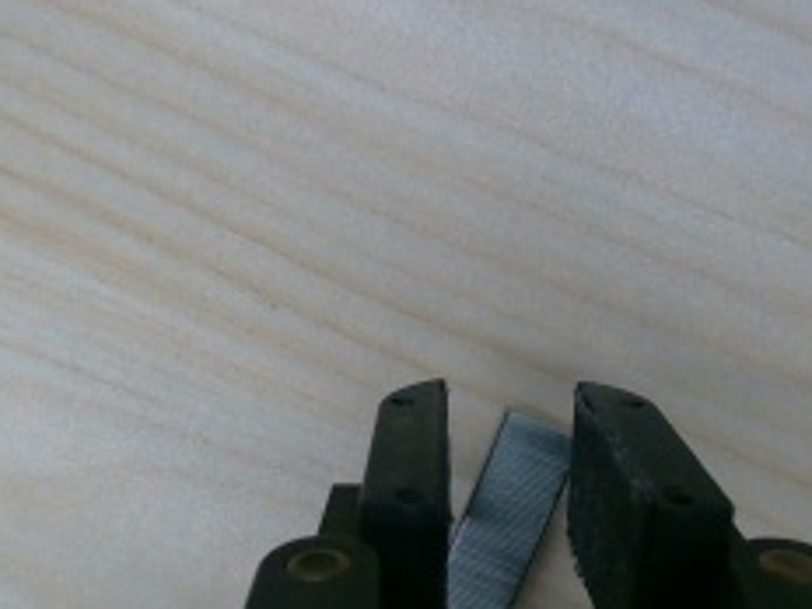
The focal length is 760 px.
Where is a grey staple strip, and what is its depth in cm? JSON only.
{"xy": [519, 488], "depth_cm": 10.3}
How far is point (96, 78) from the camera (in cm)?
12.7
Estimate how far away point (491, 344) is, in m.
0.125
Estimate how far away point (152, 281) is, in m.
0.129
